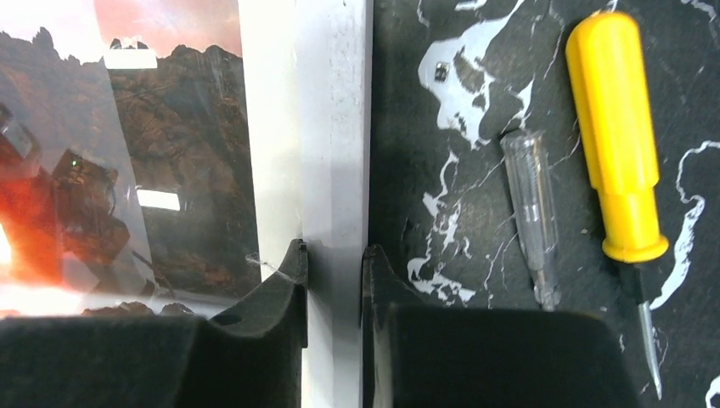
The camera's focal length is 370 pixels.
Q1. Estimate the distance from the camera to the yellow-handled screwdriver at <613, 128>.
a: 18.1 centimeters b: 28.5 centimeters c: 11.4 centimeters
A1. c

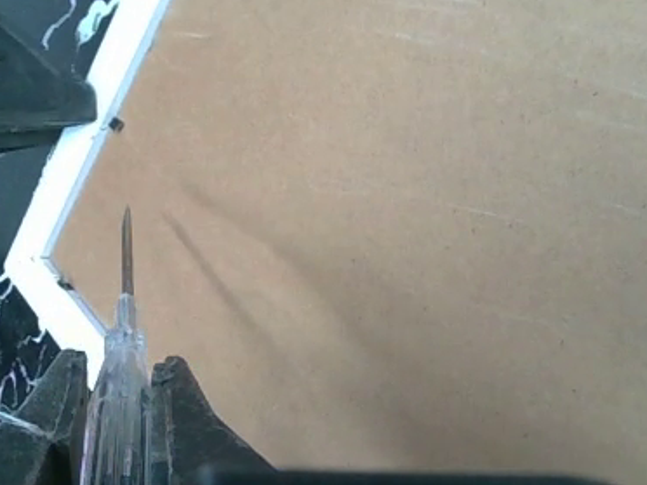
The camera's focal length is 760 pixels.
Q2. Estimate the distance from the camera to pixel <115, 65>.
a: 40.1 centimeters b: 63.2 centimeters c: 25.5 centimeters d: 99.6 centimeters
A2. c

